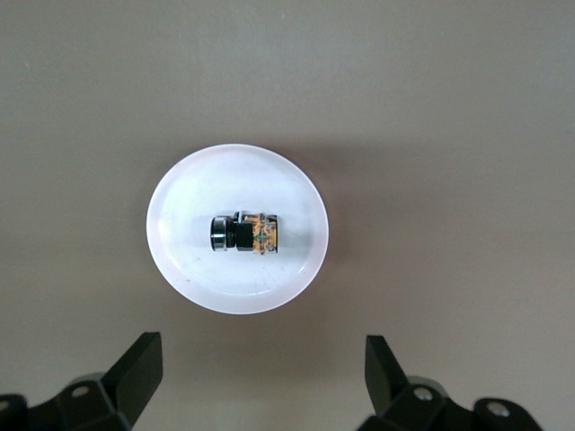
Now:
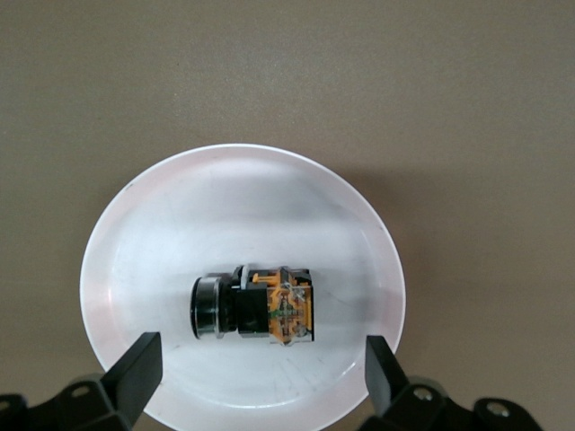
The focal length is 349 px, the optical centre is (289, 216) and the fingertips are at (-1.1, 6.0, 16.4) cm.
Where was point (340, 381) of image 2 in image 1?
[293, 280]
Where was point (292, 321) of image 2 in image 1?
[265, 241]
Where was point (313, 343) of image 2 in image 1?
[277, 255]
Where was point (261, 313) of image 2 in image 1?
[249, 237]
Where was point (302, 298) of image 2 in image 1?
[271, 229]
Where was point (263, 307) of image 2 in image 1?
[250, 234]
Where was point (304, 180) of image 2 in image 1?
[275, 164]
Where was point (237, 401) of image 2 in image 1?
[233, 292]
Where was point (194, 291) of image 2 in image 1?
[212, 224]
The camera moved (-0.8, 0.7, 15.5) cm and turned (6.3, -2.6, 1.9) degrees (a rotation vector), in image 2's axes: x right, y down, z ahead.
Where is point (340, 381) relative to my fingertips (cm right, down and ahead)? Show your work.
In image 1: (293, 280)
Lens distortion: small
With the camera's turn undone = (293, 280) rotated by (-6.3, 2.6, -1.9) degrees = (312, 320)
Parallax in y = 320 - 381 = -61 px
Pixels from centre = 320 - 216 = 104 px
Depth = (focal length * move down - pixels from centre * move ahead) / parallax = (349 * 0.7 - 104 * 15.5) / (-61) = (244.3 - 1612) / (-61) = -1367.7 / (-61) = 22.4 cm
Right of the camera = (x - centre x) * depth / focal length = (340 - 289) * 22.4 / 349 = 3.3 cm
Down from the camera = (y - centre y) * depth / focal length = (381 - 216) * 22.4 / 349 = 10.6 cm
From the fingertips = (right, down, depth) - fingertips = (3.3, 10.6, 22.4) - (-1.1, 6.0, 16.4) = (4.4, 4.6, 6.0) cm
Would the fingertips close on that exact spot? no
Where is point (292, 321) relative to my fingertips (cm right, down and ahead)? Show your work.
In image 1: (265, 241)
Lens distortion: small
With the camera's turn undone = (265, 241) rotated by (-6.3, 2.6, -1.9) degrees = (282, 280)
Parallax in y = 280 - 321 = -41 px
Pixels from centre = 280 - 216 = 64 px
Depth = (focal length * move down - pixels from centre * move ahead) / parallax = (349 * 0.7 - 64 * 15.5) / (-41) = (244.3 - 992) / (-41) = -747.7 / (-41) = 18.2 cm
Right of the camera = (x - centre x) * depth / focal length = (292 - 289) * 18.2 / 349 = 0.2 cm
Down from the camera = (y - centre y) * depth / focal length = (321 - 216) * 18.2 / 349 = 5.5 cm
From the fingertips = (right, down, depth) - fingertips = (0.2, 5.5, 18.2) - (-1.1, 6.0, 16.4) = (1.3, -0.5, 1.8) cm
Would the fingertips close on that exact spot? no
